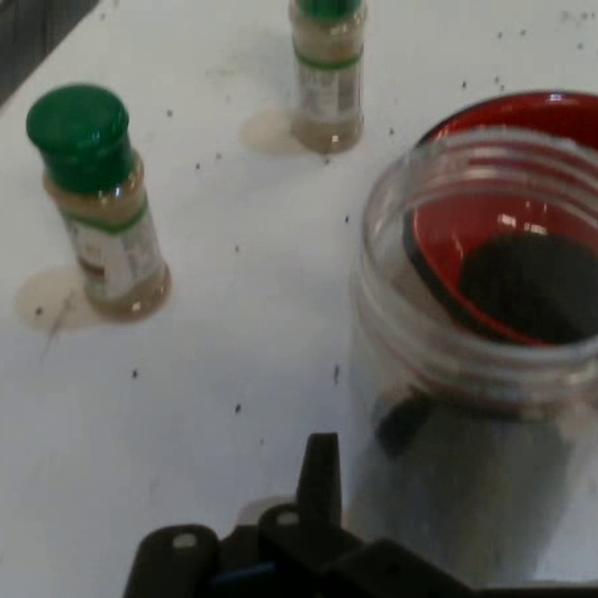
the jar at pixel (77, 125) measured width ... 33 mm
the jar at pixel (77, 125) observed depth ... 285 mm
